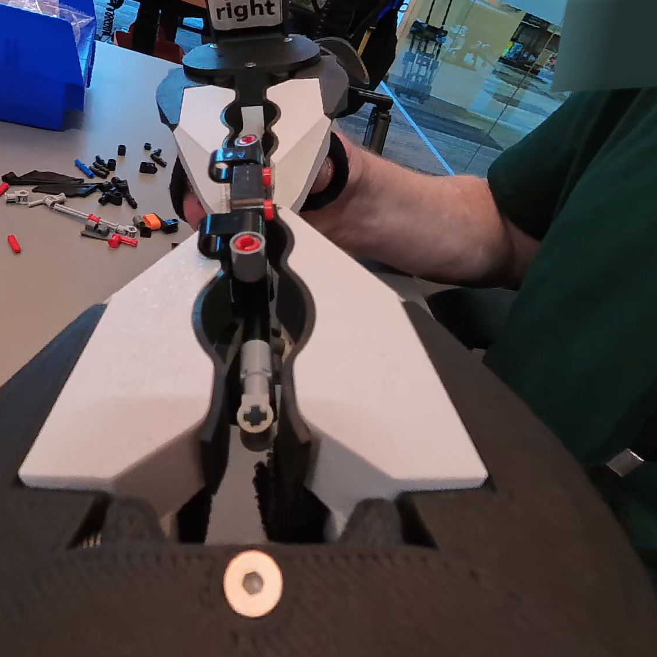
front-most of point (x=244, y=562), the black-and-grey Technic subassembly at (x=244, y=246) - point (x=244, y=562)
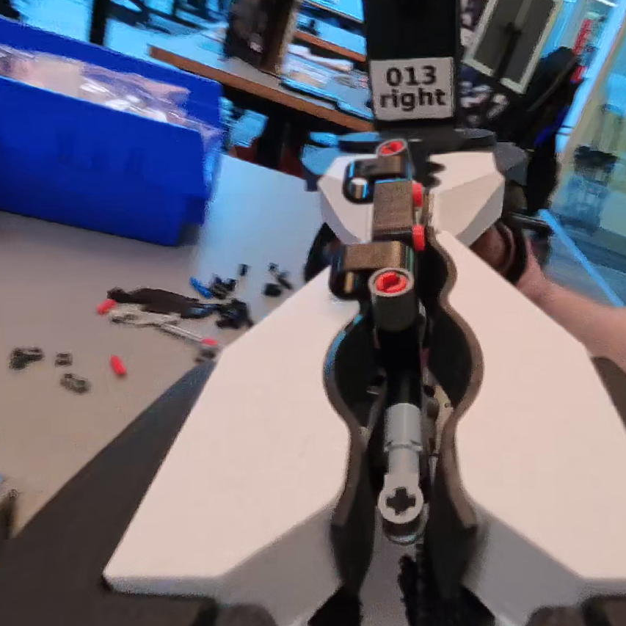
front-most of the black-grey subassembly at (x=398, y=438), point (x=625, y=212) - the black-grey subassembly at (x=398, y=438)
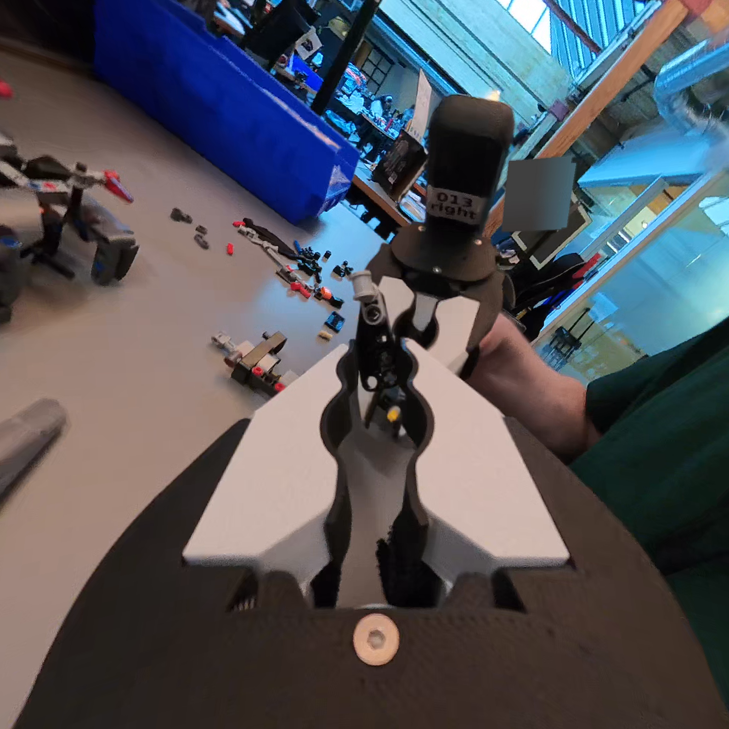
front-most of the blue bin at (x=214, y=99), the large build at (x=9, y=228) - the large build
